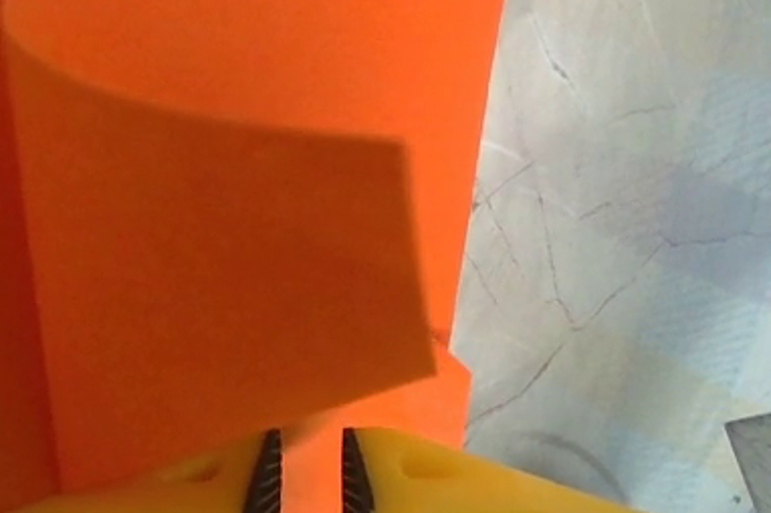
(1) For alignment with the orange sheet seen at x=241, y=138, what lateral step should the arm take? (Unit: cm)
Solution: 0.6 left
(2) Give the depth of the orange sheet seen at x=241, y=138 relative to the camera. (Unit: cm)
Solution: 7.1
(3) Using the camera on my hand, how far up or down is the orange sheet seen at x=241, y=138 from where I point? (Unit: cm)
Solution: 4.4 up
